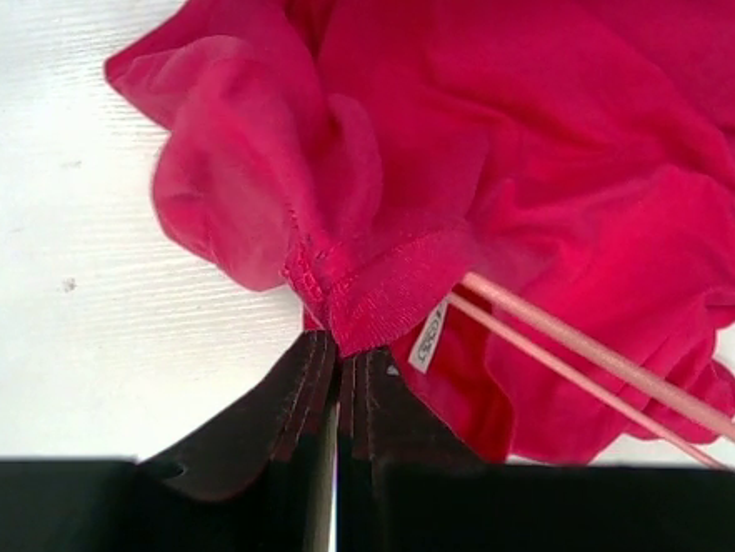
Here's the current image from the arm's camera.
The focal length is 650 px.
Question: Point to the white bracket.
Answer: White bracket not visible.

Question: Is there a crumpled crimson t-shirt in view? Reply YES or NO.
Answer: YES.

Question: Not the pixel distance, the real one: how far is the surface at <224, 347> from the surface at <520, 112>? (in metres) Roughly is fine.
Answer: 0.21 metres.

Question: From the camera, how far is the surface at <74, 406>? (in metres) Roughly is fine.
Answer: 0.38 metres.

